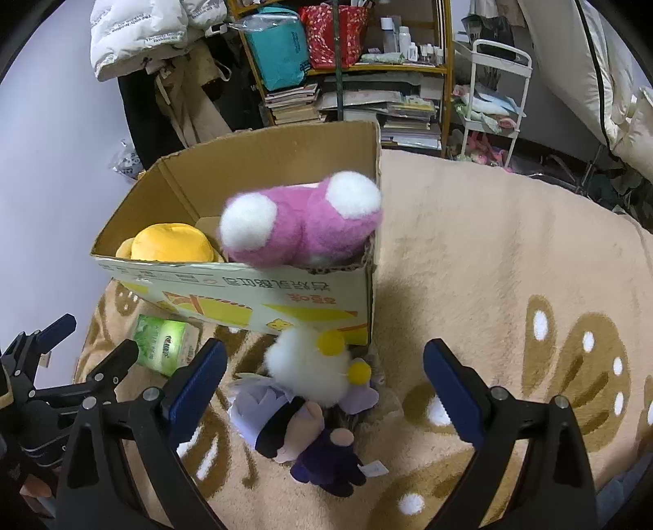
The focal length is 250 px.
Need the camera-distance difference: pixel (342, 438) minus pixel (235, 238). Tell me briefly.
My estimate is 1.7 inches.
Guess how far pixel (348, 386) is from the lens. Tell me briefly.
Maybe 6.0 inches.
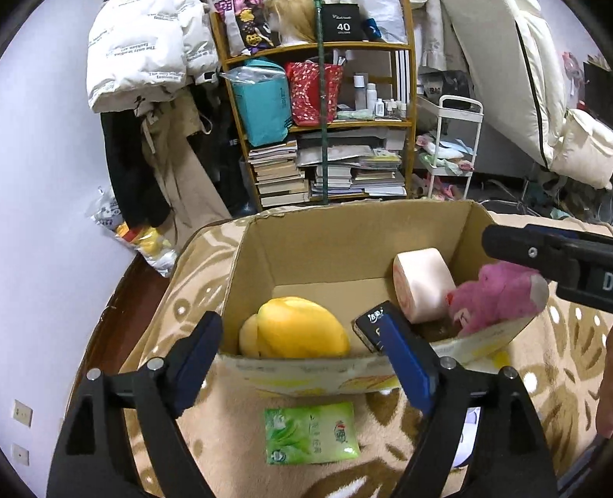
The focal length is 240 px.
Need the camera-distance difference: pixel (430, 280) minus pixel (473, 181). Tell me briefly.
My estimate is -37.3 inches.
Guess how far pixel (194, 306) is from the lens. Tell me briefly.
Maybe 12.1 inches.
